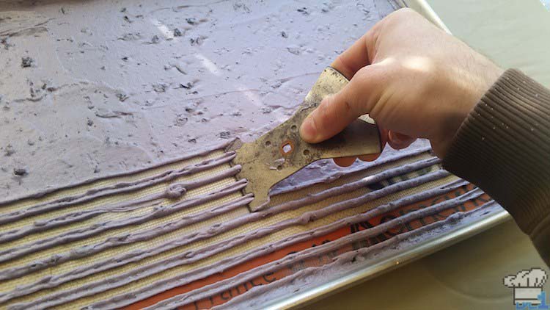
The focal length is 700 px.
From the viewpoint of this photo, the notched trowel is 19.0in away.
